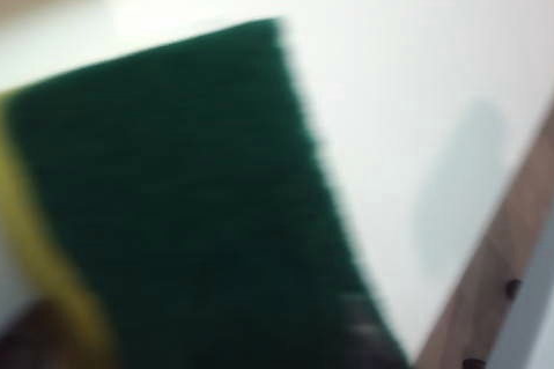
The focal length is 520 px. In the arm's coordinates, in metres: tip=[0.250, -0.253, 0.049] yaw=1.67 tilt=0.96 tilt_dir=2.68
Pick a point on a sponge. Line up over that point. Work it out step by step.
Sponge: at (187, 214)
Going straight down, the gripper lands at: (192, 321)
Error right in the image ≈ -0.005 m
Error up in the image ≈ 0.019 m
Image right, in the arm's axes = (cos(yaw), sin(yaw)) = (cos(1.67), sin(1.67)) = (-0.099, 0.995)
Image up, in the arm's axes = (-sin(yaw), cos(yaw)) = (-0.995, -0.099)
Move = error right * image right + error up * image up = -0.005 * (-0.099, 0.995) + 0.019 * (-0.995, -0.099) = (-0.018, -0.007) m
New position = tip + move = (0.250, -0.253) + (-0.018, -0.007) = (0.232, -0.260) m
Length of the move = sqrt((-0.018)^2 + (-0.007)^2) = 0.019 m
Already lined up (within 0.02 m)? 0.019 < 0.02, so yes
